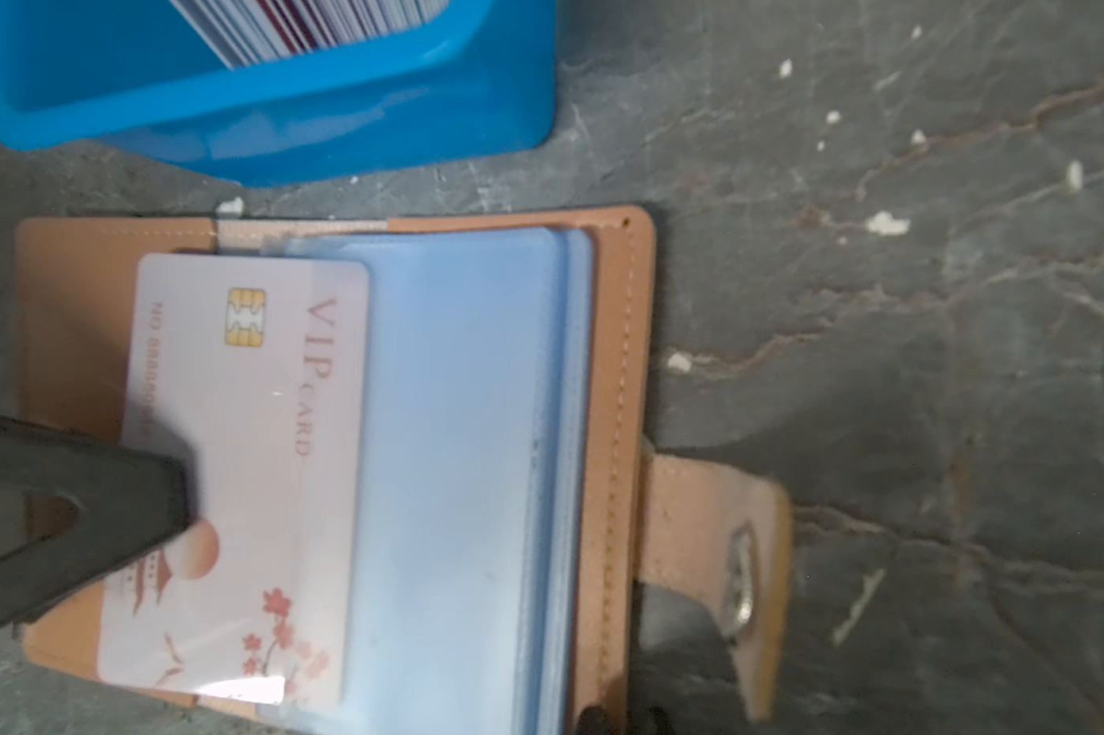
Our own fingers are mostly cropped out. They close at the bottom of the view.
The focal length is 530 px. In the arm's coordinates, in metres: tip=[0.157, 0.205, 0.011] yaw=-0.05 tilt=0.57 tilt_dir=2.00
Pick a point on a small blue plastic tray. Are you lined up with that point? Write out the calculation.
Small blue plastic tray: pixel (94, 63)
Spot straight below the gripper: (635, 728)
Gap right in the picture: about -0.094 m
Gap up in the picture: about 0.111 m
Picture right, in the arm's axes = (cos(yaw), sin(yaw)) = (cos(-0.05), sin(-0.05)) = (0.999, -0.050)
Picture up, in the arm's axes = (-sin(yaw), cos(yaw)) = (0.050, 0.999)
Move = gap right * picture right + gap up * picture up = -0.094 * (0.999, -0.050) + 0.111 * (0.050, 0.999) = (-0.088, 0.116) m
Target = tip + move = (0.157, 0.205) + (-0.088, 0.116) = (0.069, 0.321) m
Distance to move = sqrt((-0.088)^2 + 0.116^2) = 0.146 m
Lined up (within 0.02 m)? 0.146 >= 0.02, so no
